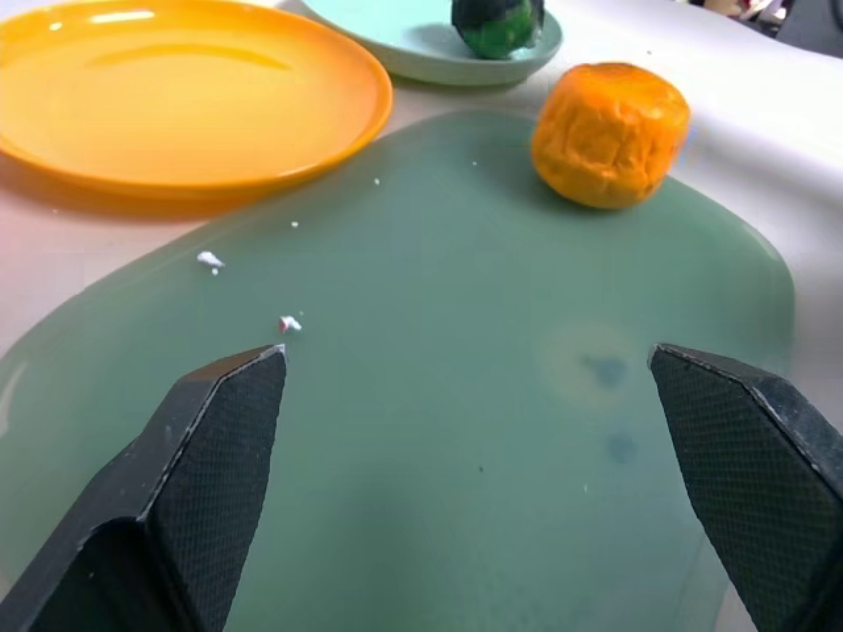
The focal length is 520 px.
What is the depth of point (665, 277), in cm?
23.7
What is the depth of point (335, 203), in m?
0.238
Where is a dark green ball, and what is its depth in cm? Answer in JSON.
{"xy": [498, 25], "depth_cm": 32.8}
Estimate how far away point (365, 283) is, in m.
0.207
